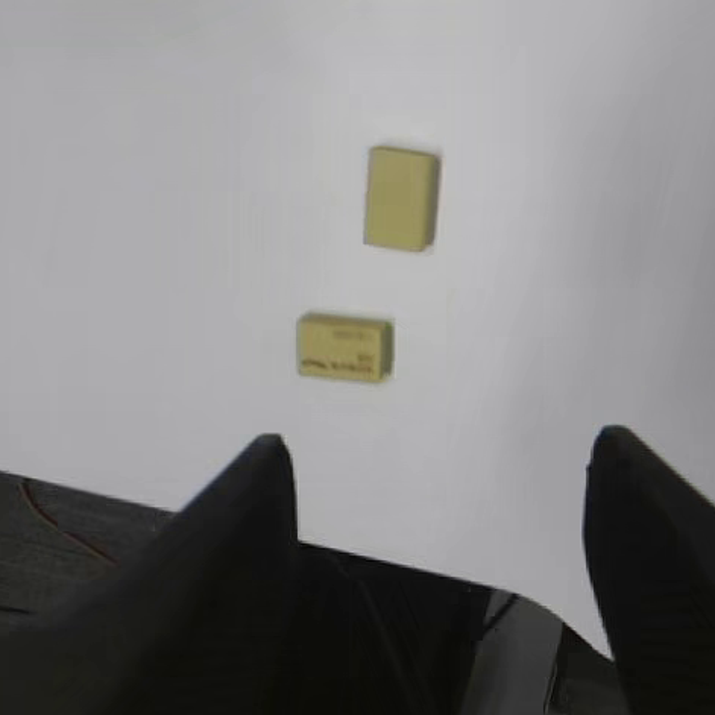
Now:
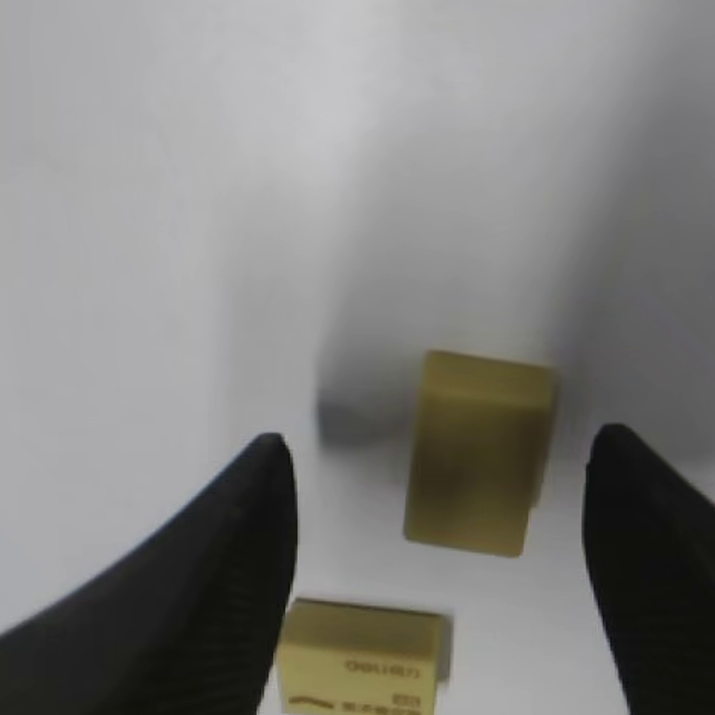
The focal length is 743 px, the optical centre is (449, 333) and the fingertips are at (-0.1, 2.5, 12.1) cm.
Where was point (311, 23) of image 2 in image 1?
out of view
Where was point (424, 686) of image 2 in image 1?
[374, 347]
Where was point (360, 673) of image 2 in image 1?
[340, 339]
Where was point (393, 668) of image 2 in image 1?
[358, 334]
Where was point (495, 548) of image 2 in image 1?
[411, 247]
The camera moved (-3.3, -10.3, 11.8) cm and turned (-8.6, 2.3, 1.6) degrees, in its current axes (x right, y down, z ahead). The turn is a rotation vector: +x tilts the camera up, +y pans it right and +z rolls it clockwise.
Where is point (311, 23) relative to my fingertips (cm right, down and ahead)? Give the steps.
Match in image 1: out of view, so can't triangulate
Estimated depth ≈ 10.2 cm
Right of the camera = (x - centre x) · depth / focal length = (311 - 449) · 10.2 / 743 = -1.9 cm
Down from the camera = (y - centre y) · depth / focal length = (23 - 333) · 10.2 / 743 = -4.3 cm
Offset = (right, down, depth) - fingertips = (-1.9, -4.3, 10.2) - (-0.1, 2.5, 12.1) = (-1.8, -6.8, -1.9) cm
Is that point where the fingertips would close? no
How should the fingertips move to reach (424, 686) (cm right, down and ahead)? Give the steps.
Match in image 1: (374, 347)
Lens distortion: small
With the camera's turn undone = (374, 347) rotated by (8.6, -2.3, -1.6) degrees = (342, 237)
Parallax in y = 237 - 686 = -449 px
Pixels from centre = 237 - 333 = -96 px
Depth = (focal length · move down - pixels from centre · move ahead) / parallax = (743 · (-10.3) - (-96) · 11.8) / (-449) = (-7652.9 - (-1132.8)) / (-449) = -6520.1 / (-449) = 14.5 cm
Right of the camera = (x - centre x) · depth / focal length = (424 - 449) · 14.5 / 743 = -0.5 cm
Down from the camera = (y - centre y) · depth / focal length = (686 - 333) · 14.5 / 743 = 6.9 cm
Offset = (right, down, depth) - fingertips = (-0.5, 6.9, 14.5) - (-0.1, 2.5, 12.1) = (-0.4, 4.4, 2.4) cm
Is that point where the fingertips would close? no
